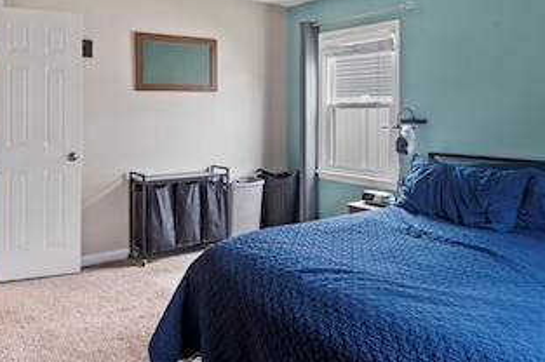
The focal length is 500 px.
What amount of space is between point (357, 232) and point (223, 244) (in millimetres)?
732

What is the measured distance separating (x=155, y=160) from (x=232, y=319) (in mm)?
2703

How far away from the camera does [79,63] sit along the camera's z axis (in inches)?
159

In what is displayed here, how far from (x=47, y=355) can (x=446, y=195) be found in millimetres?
2411

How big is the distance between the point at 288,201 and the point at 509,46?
2.66 metres

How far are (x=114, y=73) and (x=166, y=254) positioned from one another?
169 cm

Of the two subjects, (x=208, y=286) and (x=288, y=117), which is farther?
(x=288, y=117)

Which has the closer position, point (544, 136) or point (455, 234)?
point (455, 234)

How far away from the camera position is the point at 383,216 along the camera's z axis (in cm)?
312

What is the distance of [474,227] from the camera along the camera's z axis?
285cm

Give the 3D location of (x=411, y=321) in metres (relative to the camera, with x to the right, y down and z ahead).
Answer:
(0.45, 0.44, 1.66)

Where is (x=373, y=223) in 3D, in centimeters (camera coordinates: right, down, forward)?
(59, 24, 294)

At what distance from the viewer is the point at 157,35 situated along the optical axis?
4.55 metres

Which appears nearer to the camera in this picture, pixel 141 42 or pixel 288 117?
pixel 141 42

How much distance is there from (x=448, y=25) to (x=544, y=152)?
1230 mm

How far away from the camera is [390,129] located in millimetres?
4414

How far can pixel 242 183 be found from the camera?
16.4ft

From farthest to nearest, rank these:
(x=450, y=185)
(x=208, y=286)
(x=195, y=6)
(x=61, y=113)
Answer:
(x=195, y=6) → (x=61, y=113) → (x=450, y=185) → (x=208, y=286)

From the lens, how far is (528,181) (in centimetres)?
283

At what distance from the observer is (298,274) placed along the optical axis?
6.93 ft

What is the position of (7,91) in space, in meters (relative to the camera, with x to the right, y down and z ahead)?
(-1.98, -0.69, 3.81)

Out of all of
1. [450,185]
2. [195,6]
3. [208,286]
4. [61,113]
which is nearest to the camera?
[208,286]

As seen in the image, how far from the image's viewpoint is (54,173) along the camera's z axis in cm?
407
